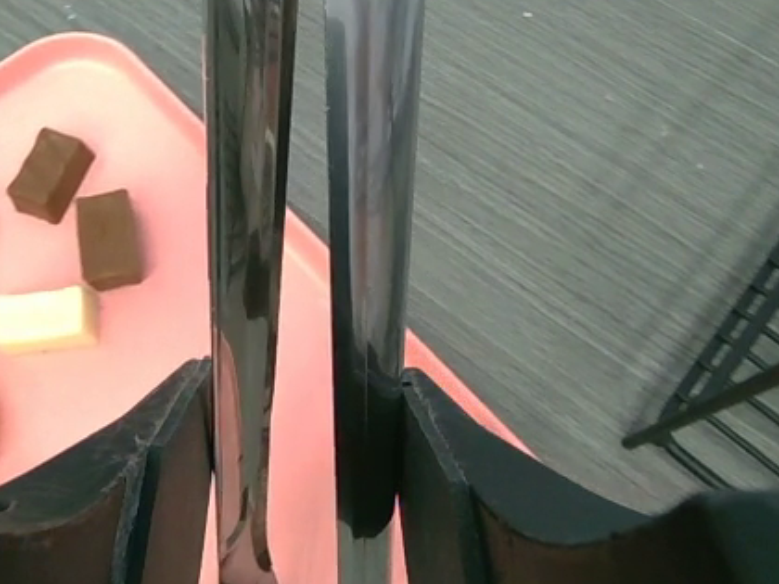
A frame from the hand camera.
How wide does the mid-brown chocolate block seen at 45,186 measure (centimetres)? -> About 2.2cm
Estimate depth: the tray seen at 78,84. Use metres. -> About 0.317m
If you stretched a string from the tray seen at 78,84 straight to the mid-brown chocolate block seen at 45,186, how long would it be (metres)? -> About 0.059m
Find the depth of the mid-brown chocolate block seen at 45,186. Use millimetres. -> About 285mm
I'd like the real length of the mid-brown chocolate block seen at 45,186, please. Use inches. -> About 1.4in
